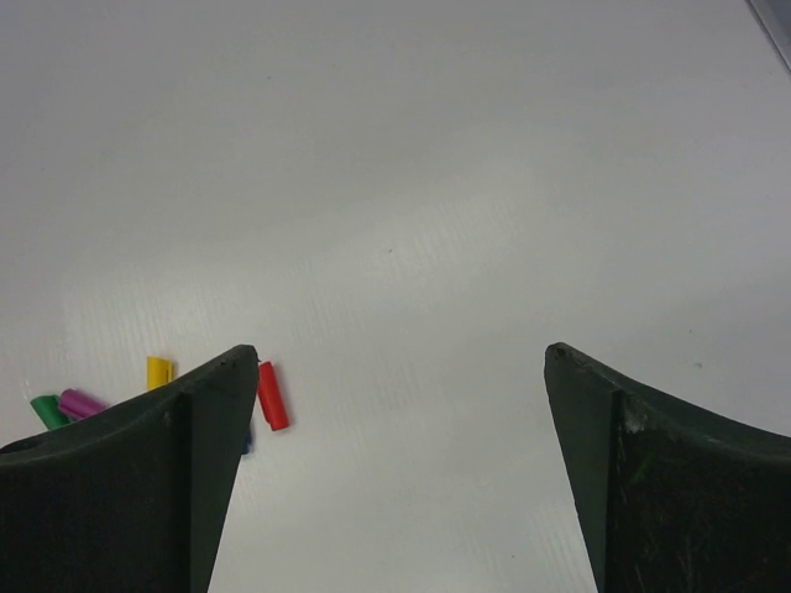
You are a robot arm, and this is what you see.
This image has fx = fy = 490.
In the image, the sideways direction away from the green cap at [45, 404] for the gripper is right.
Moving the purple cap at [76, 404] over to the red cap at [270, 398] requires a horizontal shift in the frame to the right.
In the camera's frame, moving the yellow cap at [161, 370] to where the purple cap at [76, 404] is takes 5.4 cm left, 2.2 cm down and 0.2 cm back.
